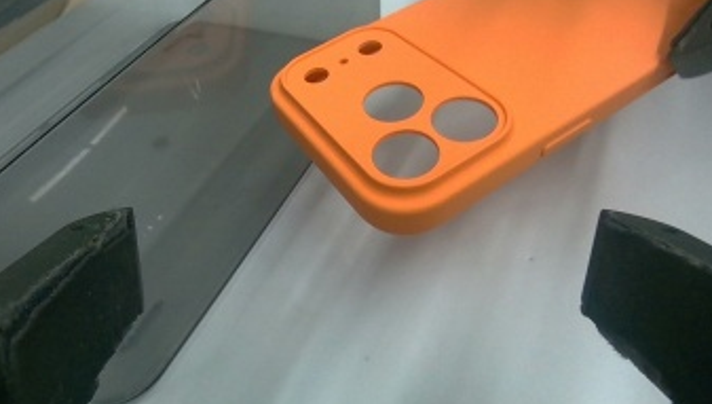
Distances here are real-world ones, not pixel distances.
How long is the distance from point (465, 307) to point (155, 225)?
11.1 centimetres

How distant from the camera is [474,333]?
0.165 meters

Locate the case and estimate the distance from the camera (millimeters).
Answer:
[495, 89], 131 millimeters

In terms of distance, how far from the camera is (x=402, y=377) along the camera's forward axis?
0.156 metres

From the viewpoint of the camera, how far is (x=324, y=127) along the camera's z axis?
5.01 inches

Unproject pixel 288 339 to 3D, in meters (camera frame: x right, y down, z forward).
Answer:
(-0.025, 0.050, 0.167)

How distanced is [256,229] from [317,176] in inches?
1.65

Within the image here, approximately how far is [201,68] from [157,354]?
0.318 ft

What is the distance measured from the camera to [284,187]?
201mm

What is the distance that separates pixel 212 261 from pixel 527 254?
120mm

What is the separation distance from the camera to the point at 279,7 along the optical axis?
15.5cm

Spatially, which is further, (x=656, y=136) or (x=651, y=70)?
(x=656, y=136)

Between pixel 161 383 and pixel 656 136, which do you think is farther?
pixel 656 136

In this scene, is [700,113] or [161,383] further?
[700,113]

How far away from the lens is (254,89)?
15.7 cm

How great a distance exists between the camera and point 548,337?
0.533 feet

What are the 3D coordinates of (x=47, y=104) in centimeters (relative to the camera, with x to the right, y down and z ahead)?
(-18.7, -5.9, 26.2)

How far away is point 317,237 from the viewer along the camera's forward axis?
0.194 m
